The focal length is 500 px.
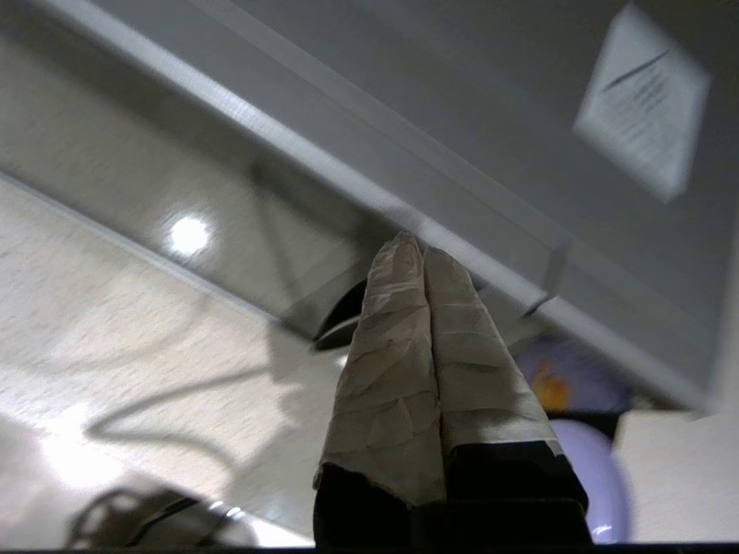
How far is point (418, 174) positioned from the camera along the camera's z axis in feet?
0.665

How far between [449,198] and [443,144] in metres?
0.025

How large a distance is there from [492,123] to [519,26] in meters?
0.067

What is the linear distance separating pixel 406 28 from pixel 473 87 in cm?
3.9

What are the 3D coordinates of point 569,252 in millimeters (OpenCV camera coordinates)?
(90, -11, 227)

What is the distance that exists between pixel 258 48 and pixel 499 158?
111mm

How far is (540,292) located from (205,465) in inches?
11.91

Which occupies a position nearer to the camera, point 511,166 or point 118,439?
point 511,166

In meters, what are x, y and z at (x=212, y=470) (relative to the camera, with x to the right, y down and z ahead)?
(-0.124, 0.152, 0.391)

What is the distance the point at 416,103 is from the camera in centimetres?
21.3

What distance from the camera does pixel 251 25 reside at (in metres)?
0.189

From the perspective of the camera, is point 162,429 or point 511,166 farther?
point 162,429

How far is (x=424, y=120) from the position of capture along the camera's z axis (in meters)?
0.212

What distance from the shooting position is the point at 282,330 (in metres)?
0.437

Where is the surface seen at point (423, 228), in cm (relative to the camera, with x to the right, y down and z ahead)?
(2.1, -1.9, 20.0)

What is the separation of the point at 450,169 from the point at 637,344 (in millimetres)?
119

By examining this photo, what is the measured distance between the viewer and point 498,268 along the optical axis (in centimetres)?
21.0

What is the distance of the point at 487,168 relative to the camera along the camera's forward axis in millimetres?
220

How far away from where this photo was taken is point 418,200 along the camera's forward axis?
199 mm

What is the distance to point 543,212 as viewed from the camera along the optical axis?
22.7 centimetres

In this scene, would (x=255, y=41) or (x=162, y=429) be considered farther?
(x=162, y=429)
